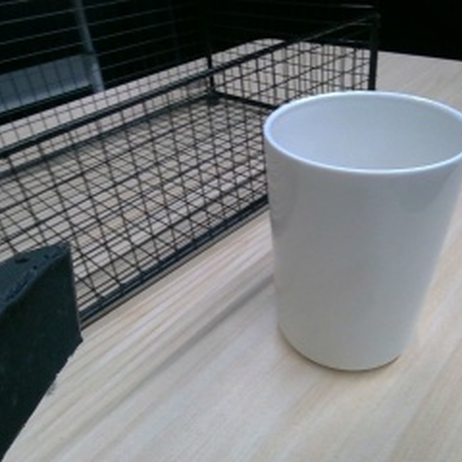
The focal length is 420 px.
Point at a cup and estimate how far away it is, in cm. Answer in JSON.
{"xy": [368, 226], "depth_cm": 13.1}
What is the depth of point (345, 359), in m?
0.174
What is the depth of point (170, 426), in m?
0.167
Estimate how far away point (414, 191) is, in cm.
12.3
